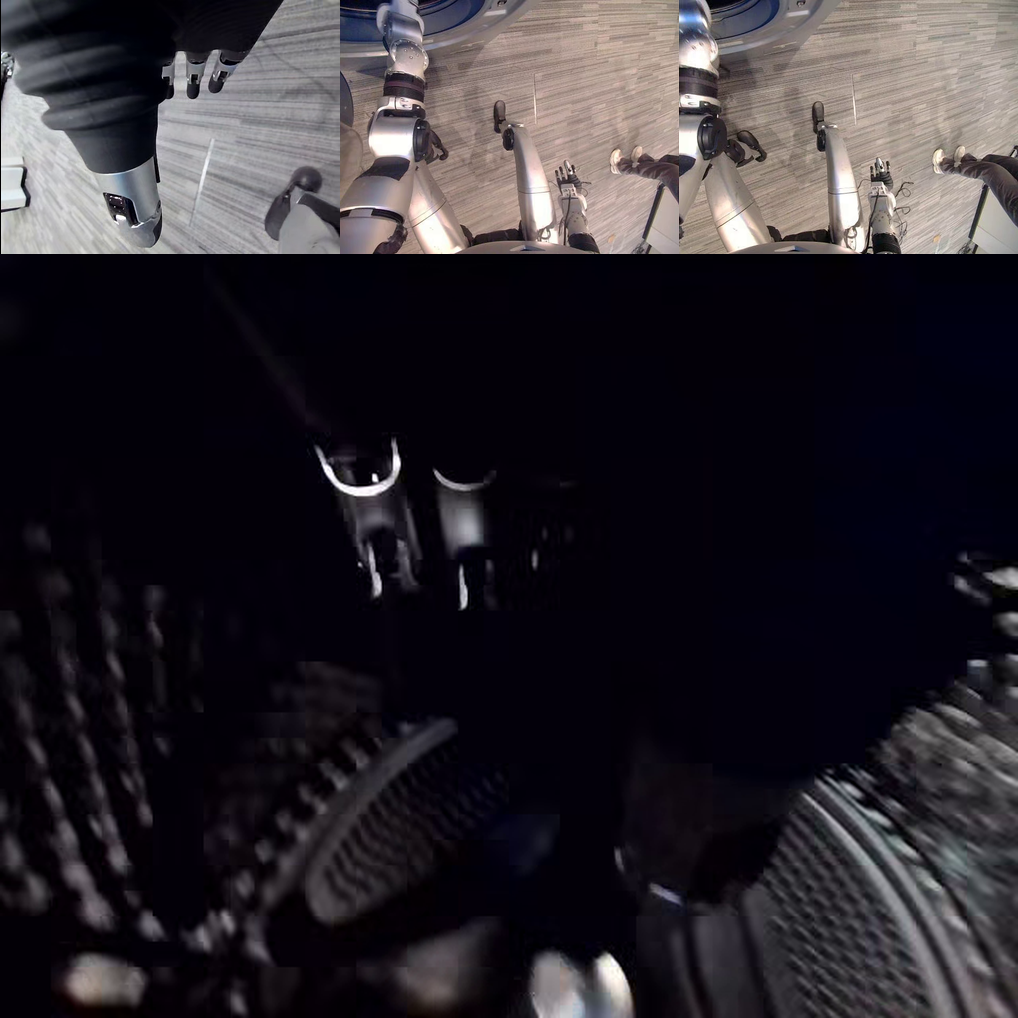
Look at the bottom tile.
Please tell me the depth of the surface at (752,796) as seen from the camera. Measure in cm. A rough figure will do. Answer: 7 cm.
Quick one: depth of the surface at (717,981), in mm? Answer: 118 mm.
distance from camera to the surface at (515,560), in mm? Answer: 81 mm.
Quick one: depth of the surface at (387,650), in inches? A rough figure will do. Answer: 4 in.
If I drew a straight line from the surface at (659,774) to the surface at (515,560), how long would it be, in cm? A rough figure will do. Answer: 4 cm.
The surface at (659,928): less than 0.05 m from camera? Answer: Nope.
